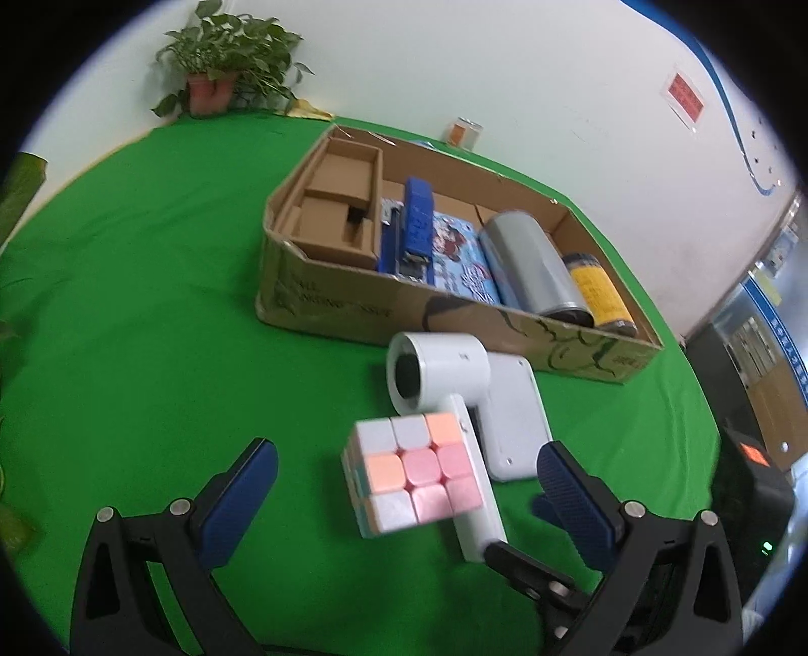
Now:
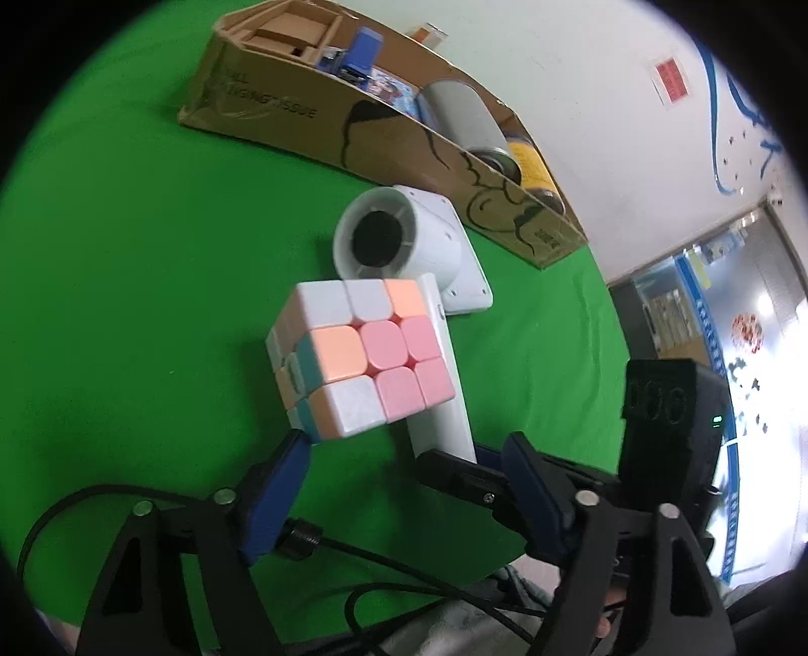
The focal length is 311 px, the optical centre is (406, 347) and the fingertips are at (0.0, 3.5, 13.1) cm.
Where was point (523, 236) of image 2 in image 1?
[603, 365]
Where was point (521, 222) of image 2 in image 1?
[599, 356]
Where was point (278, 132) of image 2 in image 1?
[360, 330]
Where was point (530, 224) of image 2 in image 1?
[607, 355]
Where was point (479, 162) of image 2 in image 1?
[554, 323]
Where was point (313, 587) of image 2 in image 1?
out of view
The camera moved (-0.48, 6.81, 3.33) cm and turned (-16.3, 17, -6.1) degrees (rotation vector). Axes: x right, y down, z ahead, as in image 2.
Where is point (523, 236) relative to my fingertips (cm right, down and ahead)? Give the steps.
Same point in image 1: (603, 365)
Lens distortion: too large to triangulate
Depth by eye ≈ 30.4 cm
Right of the camera ≈ 12.7 cm
Down from the camera ≈ -12.0 cm
From the fingertips = (right, down, depth) − fingertips = (12.7, -12.0, 30.4) − (0.0, 3.5, 13.1) = (12.7, -15.5, 17.3) cm
Between the fingers? no
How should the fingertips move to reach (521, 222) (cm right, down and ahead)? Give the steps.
Same point in image 1: (599, 356)
Lens distortion: too large to triangulate
Depth by eye ≈ 28.2 cm
Right of the camera ≈ 11.7 cm
Down from the camera ≈ -12.7 cm
From the fingertips = (right, down, depth) − fingertips = (11.7, -12.7, 28.2) − (0.0, 3.5, 13.1) = (11.7, -16.2, 15.1) cm
Between the fingers? no
